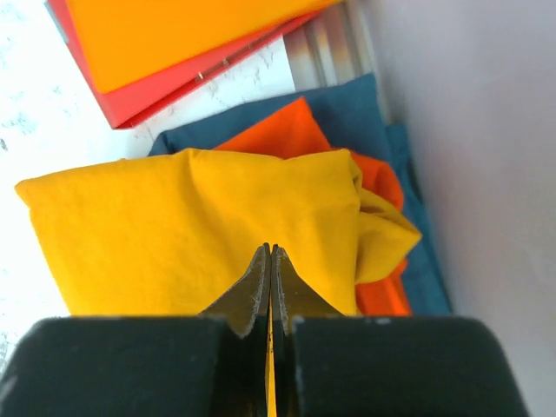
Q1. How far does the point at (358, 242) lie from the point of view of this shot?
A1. 22 centimeters

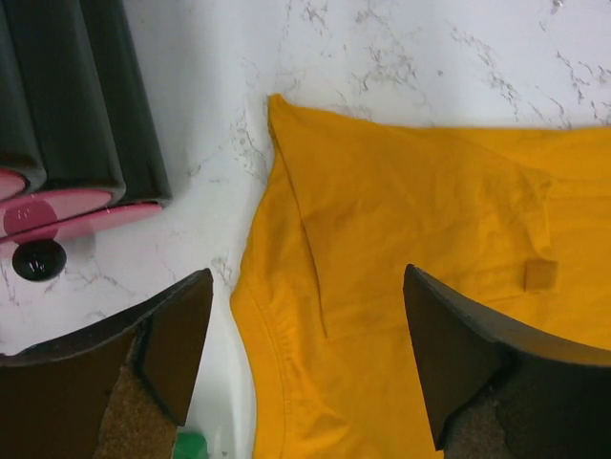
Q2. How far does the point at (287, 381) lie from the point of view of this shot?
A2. 27 centimeters

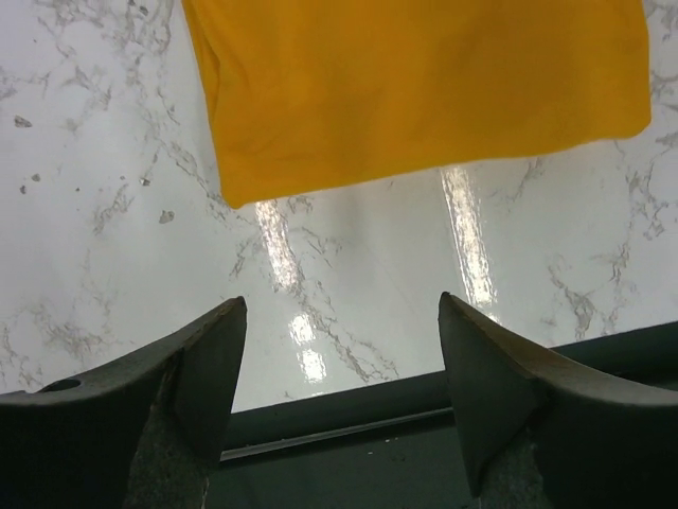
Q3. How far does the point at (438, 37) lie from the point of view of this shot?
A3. 21 centimeters

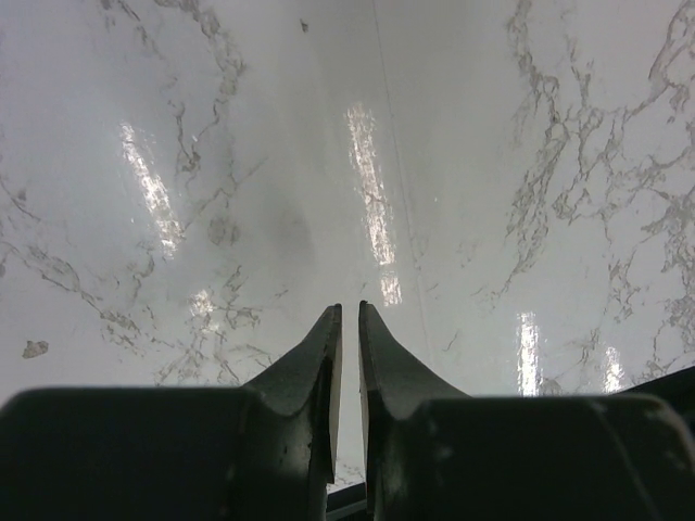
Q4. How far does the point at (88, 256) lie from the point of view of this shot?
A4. 17 centimeters

